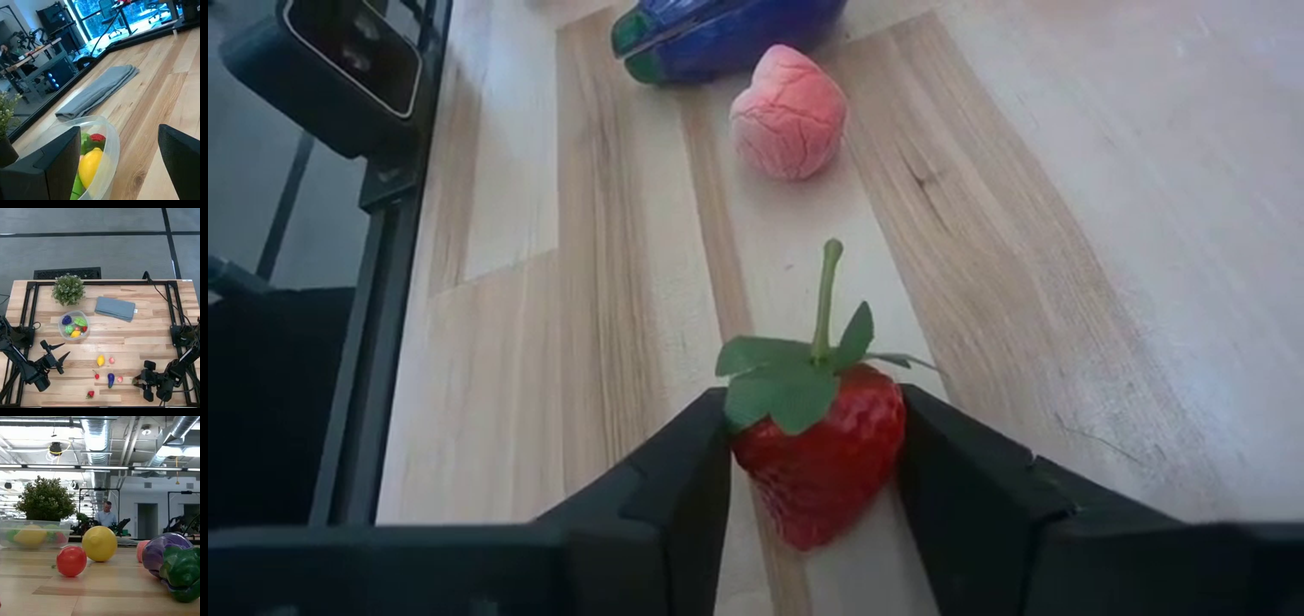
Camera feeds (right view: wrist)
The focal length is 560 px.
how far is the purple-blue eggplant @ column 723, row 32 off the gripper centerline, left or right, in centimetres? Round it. It's 2 cm to the left.
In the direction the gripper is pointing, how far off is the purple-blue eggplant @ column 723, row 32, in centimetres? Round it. About 8 cm.
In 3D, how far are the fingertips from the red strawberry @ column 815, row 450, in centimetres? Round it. It's 2 cm.
